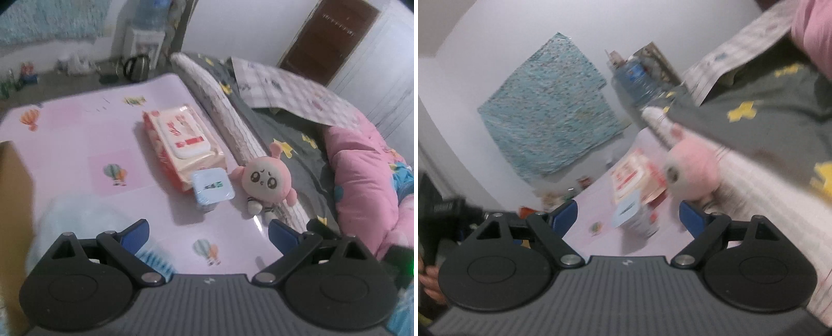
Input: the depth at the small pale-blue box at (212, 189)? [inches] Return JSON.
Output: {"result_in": 12.0}
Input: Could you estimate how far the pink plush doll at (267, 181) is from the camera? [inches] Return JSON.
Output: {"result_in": 12.8}
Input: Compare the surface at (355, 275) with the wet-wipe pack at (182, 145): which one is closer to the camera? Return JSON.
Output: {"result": "surface at (355, 275)"}
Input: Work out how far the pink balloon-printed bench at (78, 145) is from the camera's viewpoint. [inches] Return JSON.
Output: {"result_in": 12.8}
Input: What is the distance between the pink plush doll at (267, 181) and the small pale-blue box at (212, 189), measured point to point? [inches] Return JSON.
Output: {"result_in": 3.8}
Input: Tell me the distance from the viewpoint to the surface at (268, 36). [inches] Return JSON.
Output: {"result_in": 69.8}
